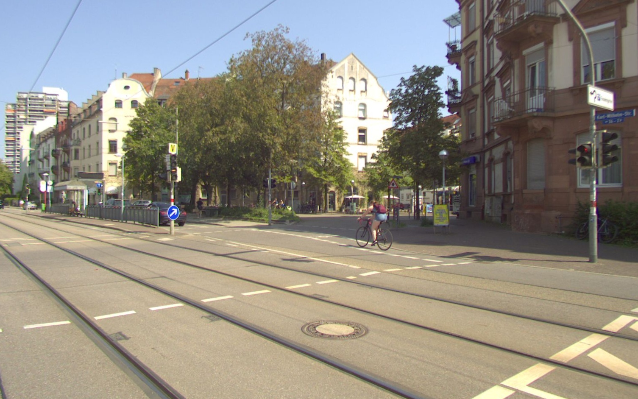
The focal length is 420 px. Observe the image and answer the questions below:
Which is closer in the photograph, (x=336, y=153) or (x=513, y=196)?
(x=513, y=196)

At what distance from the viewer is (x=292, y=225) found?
2709 centimetres

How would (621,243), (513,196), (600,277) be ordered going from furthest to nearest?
(513,196) → (621,243) → (600,277)

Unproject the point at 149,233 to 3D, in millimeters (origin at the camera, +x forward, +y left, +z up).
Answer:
(18549, 7637, -1502)

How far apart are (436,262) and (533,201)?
931 centimetres

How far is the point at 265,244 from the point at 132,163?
39.8 m

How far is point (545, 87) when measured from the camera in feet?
57.4

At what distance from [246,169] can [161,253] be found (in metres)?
23.8

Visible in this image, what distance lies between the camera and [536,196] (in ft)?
58.8

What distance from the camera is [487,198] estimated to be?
25.7m

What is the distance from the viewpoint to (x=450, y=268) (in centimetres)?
995

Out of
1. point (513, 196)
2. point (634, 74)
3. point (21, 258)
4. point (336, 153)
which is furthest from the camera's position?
point (336, 153)

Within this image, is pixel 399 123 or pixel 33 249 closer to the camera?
pixel 33 249

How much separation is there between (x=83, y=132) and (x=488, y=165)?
70.1 meters

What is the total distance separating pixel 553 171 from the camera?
56.1 feet

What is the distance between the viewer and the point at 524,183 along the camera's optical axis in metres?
18.6

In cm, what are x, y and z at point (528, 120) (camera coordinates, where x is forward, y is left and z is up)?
(1755, -836, 308)

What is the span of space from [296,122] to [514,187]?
1483cm

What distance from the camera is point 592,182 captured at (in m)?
16.8

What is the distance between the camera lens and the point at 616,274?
961 centimetres

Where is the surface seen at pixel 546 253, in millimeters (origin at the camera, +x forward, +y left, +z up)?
(12911, -6629, -1523)

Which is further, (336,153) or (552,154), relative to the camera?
(336,153)

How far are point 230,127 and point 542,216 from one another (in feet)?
57.5
